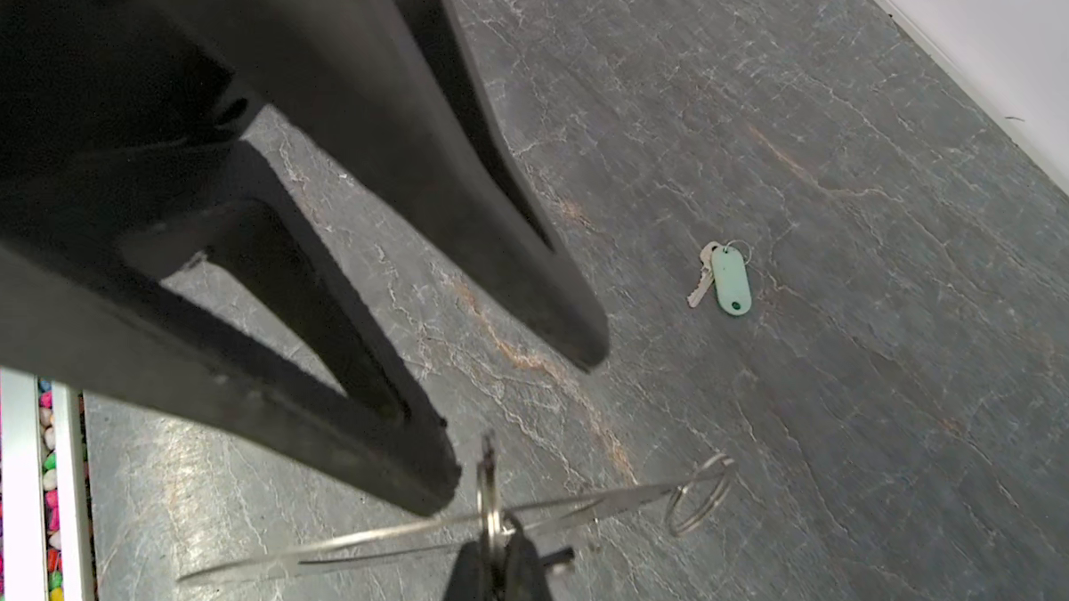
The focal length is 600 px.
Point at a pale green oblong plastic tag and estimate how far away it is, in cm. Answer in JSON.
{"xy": [728, 260], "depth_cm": 42.4}
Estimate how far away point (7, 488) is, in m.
0.352
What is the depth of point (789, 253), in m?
0.430
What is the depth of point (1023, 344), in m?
0.399
